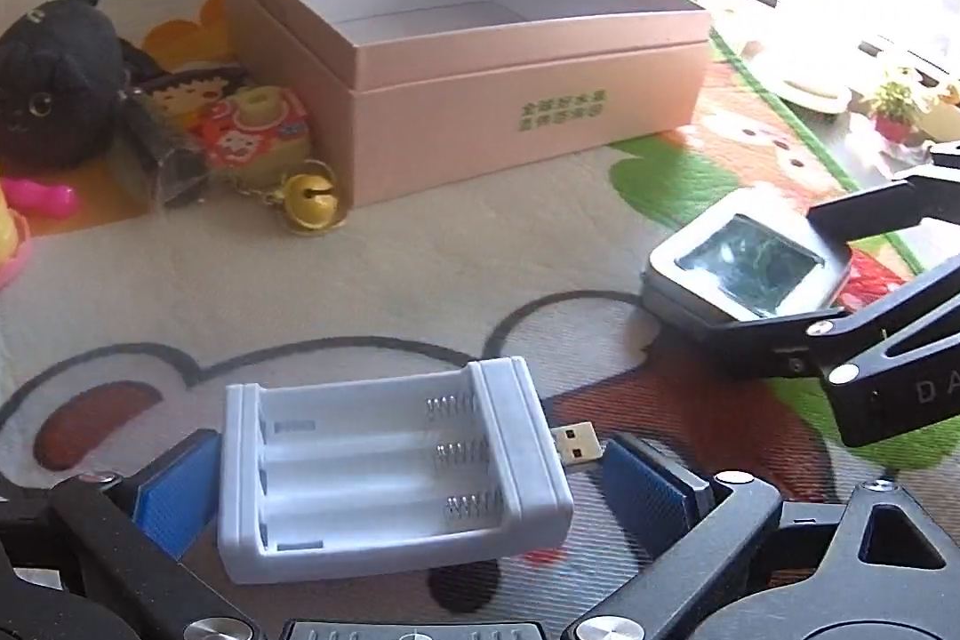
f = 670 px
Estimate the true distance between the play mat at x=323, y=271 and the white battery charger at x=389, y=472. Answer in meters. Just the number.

0.103

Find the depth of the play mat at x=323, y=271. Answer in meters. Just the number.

0.234

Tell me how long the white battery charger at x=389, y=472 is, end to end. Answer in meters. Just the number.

0.073

